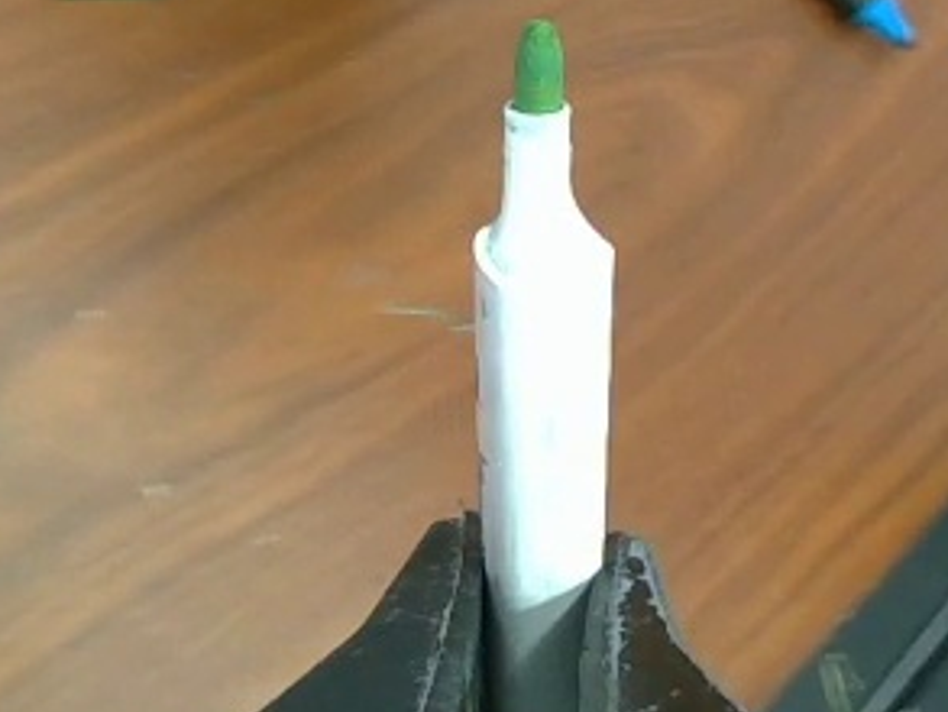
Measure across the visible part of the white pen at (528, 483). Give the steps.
True size ≈ 1.2 cm
Edges: (480, 483), (606, 483)
Size in the image = 606 − 480 = 126 px
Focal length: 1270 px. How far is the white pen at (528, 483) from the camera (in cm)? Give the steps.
Depth = focal length × true size / size in the image = 1270 × 1.2 / 126 = 12.1 cm
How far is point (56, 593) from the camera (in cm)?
28.8
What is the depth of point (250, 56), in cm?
36.1
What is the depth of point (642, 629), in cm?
11.0
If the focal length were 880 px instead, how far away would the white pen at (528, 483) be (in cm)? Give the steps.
Depth = focal length × true size / size in the image = 880 × 1.2 / 126 = 8.4 cm
